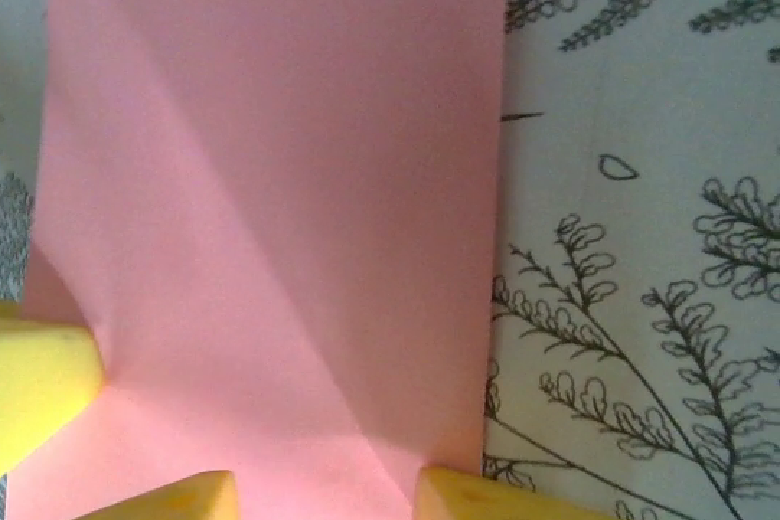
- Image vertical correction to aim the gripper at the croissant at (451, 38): no croissant in view
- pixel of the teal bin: not in frame
